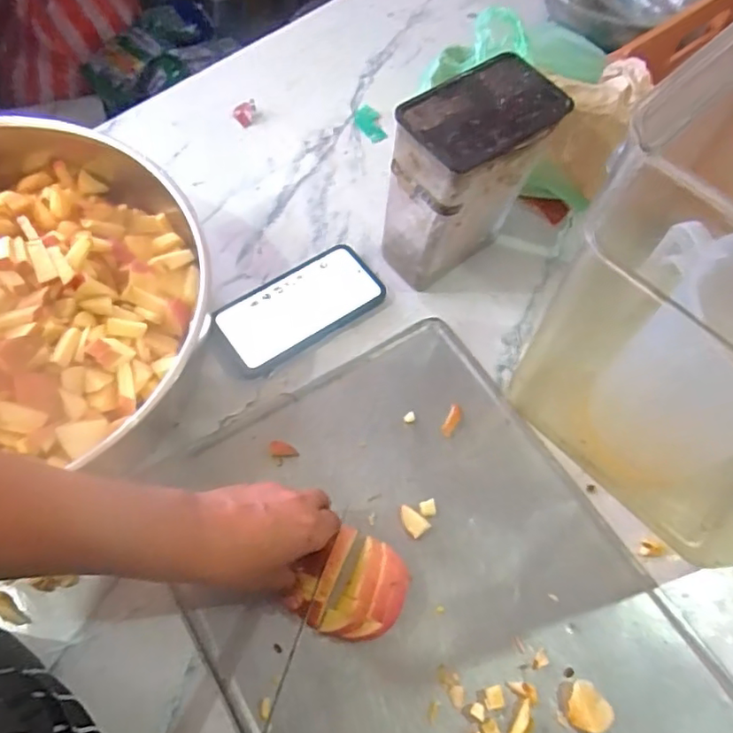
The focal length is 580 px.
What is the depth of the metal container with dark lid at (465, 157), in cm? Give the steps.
Edge pixels: (517, 54), (390, 266)
True span across the view ≈ 23.2 cm
Span in pixels = sqrt((517 - 390)^2 + (266 - 54)^2) = 247 px
Depth = focal length * true span / span in pixels = 580 * 23.2 / 247 = 54.5 cm
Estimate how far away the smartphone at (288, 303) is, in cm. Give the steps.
Edge pixels: (224, 360), (370, 270)
True span across the view ≈ 16.9 cm
Span in pixels = sqrt((370 - 224)^2 + (360 - 270)^2) = 172 px
Depth = focal length * true span / span in pixels = 580 * 16.9 / 172 = 57.0 cm
